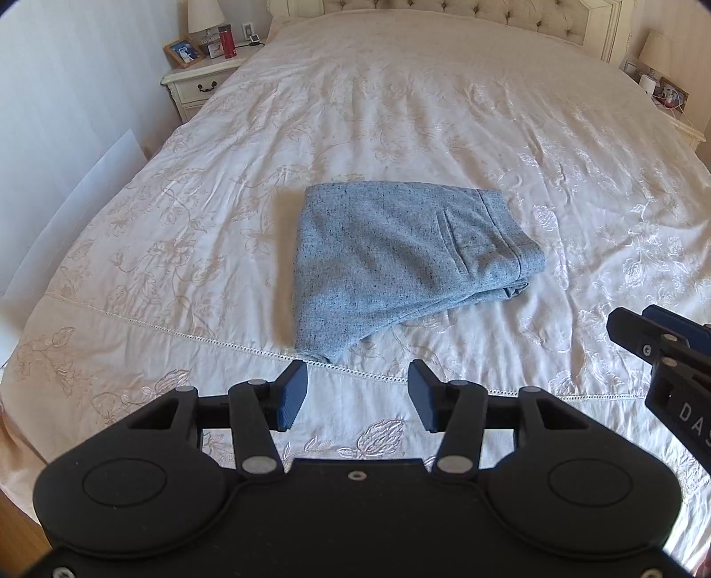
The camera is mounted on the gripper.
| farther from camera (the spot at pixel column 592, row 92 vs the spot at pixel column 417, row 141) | spot at pixel column 592, row 92 |
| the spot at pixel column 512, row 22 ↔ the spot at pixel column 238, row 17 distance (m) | 1.433 |
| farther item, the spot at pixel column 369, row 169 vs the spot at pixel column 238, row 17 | spot at pixel column 238, row 17 |
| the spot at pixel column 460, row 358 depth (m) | 0.372 |
